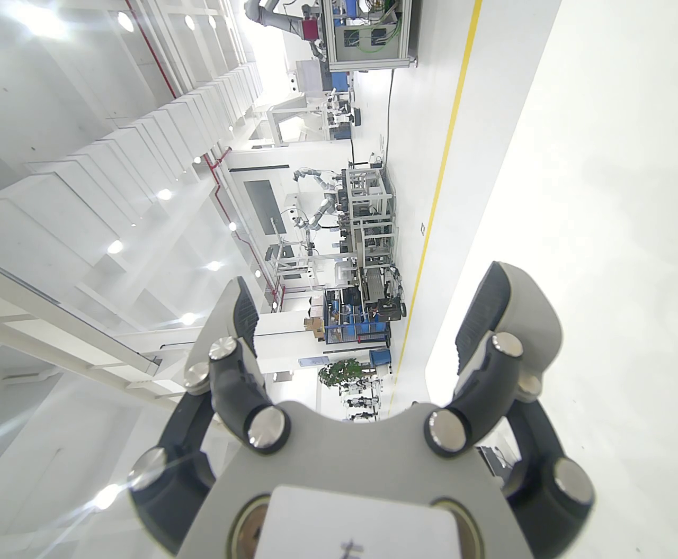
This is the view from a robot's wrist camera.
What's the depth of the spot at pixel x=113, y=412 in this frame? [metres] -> 4.632 m
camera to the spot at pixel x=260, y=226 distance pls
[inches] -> 279.0 in
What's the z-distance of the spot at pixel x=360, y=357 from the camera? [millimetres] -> 6005 mm
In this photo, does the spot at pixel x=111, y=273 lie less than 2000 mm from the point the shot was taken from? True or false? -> false
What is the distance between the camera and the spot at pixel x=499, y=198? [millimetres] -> 330 mm
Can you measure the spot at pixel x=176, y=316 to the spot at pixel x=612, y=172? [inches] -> 283.7 in
